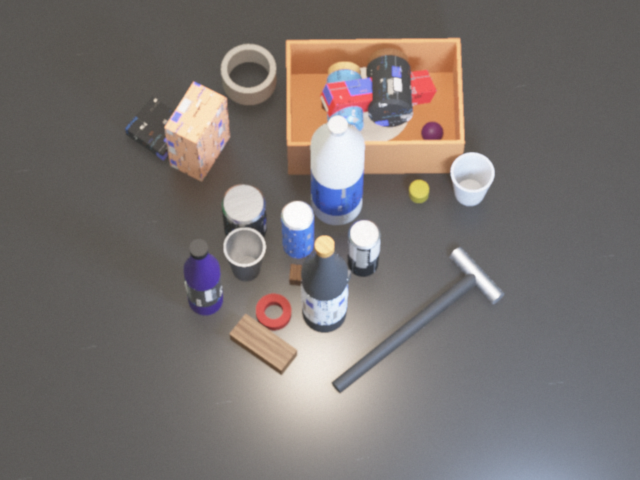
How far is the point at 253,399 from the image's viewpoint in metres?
3.661

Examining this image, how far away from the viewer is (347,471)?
3613mm

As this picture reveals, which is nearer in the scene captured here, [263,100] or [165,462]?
[165,462]

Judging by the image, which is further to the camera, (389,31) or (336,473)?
(389,31)

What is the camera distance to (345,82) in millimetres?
3727

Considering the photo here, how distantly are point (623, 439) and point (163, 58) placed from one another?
1.056m

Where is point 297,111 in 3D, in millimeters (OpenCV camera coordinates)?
(-40, -227, 3862)

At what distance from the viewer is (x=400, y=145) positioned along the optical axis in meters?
3.713

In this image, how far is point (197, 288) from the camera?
11.821ft

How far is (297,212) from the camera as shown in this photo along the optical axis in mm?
3645

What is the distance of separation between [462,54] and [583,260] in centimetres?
44.3

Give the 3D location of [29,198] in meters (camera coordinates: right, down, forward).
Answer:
(-0.504, -0.072, 3.801)

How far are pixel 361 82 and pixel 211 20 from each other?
354 mm

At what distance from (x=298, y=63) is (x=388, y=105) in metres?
0.226

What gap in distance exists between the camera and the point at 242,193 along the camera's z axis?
3685 millimetres

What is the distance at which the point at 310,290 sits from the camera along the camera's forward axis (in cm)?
354.3
